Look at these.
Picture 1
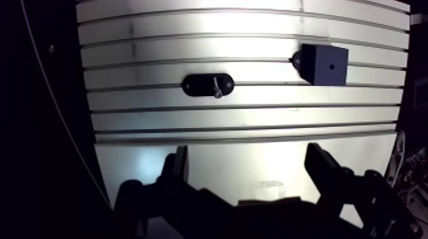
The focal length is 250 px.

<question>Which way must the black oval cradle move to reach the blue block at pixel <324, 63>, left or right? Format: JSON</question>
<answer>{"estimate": "right"}</answer>
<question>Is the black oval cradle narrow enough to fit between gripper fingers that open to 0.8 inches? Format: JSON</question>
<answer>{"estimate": false}</answer>
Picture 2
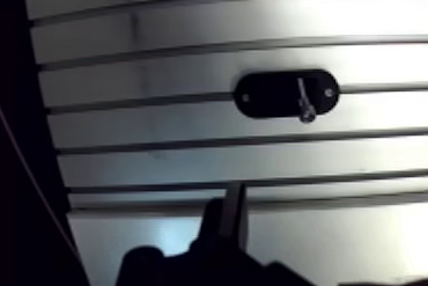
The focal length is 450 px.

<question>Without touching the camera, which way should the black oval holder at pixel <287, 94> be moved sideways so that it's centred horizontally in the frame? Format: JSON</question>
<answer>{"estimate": "left"}</answer>
